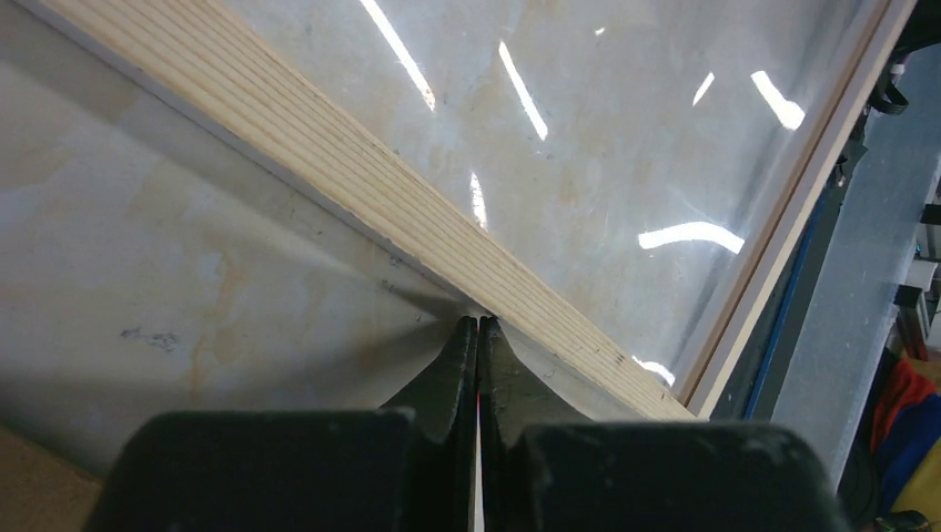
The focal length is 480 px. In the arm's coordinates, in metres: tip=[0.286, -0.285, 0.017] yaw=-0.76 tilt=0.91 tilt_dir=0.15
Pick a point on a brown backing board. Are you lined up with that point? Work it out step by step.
Brown backing board: at (178, 43)
Spot straight below the gripper: (469, 324)
Gap right in the picture ≈ -0.075 m
Gap up in the picture ≈ 0.071 m
Picture right, in the arm's axes = (cos(yaw), sin(yaw)) = (cos(-0.76), sin(-0.76)) = (0.725, -0.689)
Picture up, in the arm's axes = (-sin(yaw), cos(yaw)) = (0.689, 0.725)
Move = gap right * picture right + gap up * picture up = -0.075 * (0.725, -0.689) + 0.071 * (0.689, 0.725) = (-0.005, 0.103) m
Target = tip + move = (0.286, -0.285) + (-0.005, 0.103) = (0.281, -0.182) m
Distance to move = sqrt((-0.005)^2 + 0.103^2) = 0.103 m
Lined up (within 0.02 m)? 0.103 >= 0.02, so no
